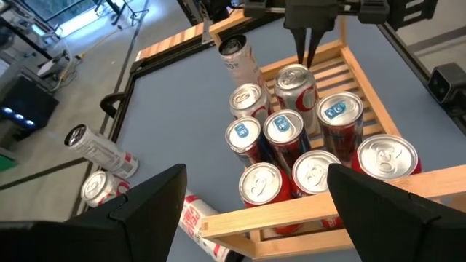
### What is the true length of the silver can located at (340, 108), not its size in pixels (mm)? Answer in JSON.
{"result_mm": 92}

